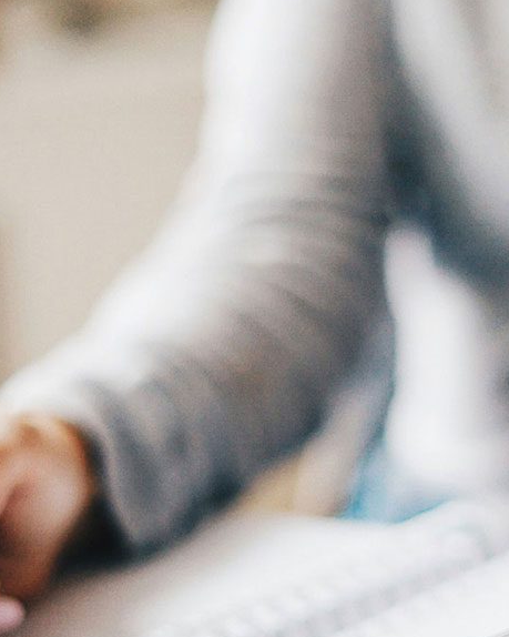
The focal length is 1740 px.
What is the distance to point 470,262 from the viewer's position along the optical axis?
36.7 inches

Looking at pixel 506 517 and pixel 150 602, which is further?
pixel 506 517

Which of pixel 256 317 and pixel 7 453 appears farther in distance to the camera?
pixel 256 317

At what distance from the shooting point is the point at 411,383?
964mm

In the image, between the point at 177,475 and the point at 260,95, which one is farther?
the point at 260,95

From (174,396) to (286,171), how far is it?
18 centimetres

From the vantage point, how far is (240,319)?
783 millimetres

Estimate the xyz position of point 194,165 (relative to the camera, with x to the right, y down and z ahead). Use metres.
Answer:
(-0.06, -0.16, 1.82)

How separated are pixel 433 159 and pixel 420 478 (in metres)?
0.17

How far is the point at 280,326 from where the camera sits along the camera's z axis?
802mm

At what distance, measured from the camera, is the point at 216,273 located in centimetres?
80

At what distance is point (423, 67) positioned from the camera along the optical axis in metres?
0.93

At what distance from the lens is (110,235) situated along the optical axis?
1780 mm

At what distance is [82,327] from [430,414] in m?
0.86

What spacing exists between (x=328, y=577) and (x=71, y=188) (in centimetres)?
118

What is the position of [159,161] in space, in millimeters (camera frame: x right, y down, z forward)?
(-98, -162, 1802)

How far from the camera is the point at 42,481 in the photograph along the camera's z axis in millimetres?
628

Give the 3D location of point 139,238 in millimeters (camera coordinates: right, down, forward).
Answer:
(-119, -83, 1808)

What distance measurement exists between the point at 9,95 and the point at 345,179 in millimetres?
834

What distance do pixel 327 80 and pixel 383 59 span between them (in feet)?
0.22

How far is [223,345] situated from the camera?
764mm
